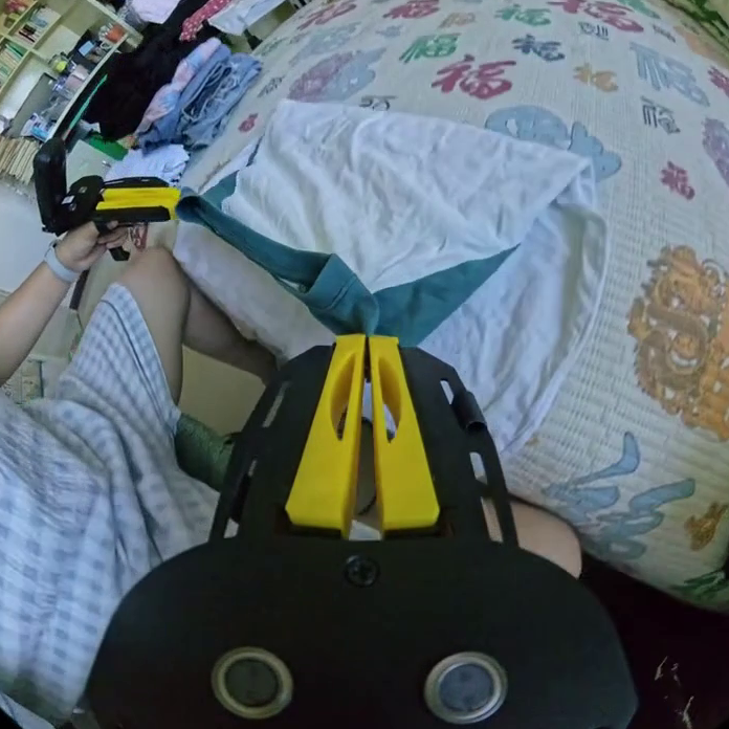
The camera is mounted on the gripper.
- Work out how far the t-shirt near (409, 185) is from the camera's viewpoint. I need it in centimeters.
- 23.6 cm
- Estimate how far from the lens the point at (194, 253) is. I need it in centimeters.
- 37.3 cm
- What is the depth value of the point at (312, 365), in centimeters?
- 10.1 cm
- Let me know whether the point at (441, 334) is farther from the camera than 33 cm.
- no
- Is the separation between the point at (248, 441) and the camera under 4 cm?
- no
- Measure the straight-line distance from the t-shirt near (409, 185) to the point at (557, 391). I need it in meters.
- 0.215 m
